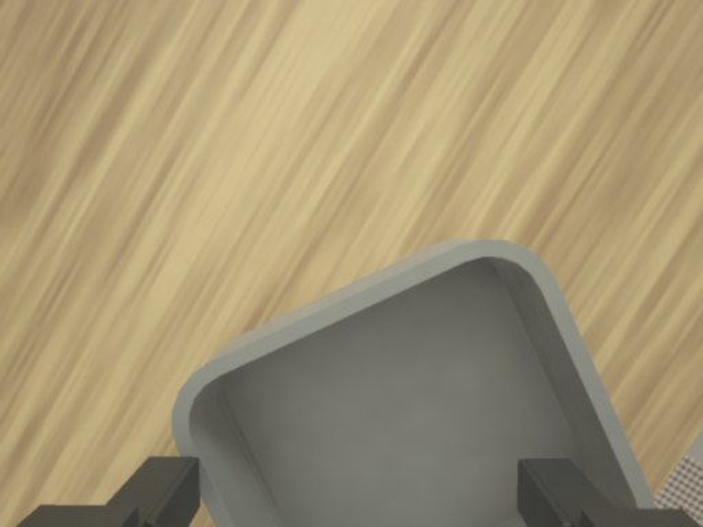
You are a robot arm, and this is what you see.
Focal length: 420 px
How far is point (x=256, y=254) from me, looking through this camera, in centimetres? Leave out the unit.
=> 16.6
How far is point (x=455, y=286) from me, looking through this camera, in centimetres? Leave out the unit.
=> 16.2
How far is the tray at pixel (x=405, y=401) from me, looking through this camera, in centimetres? Leave out the unit.
=> 16.5
How far is point (x=327, y=264) from me, looking through this camera, in centimetres? Leave out the unit.
=> 16.5
How far is point (x=641, y=109) from me, looking through this camera, in centimetres? Leave out the unit.
=> 15.9
How far is point (x=190, y=50) from me, looking through this camera, in centimetres? Leave out the unit.
=> 16.1
How far are the tray at pixel (x=405, y=401) and point (x=507, y=353) from each other, in centimetres? Leave out the unit.
=> 4.3
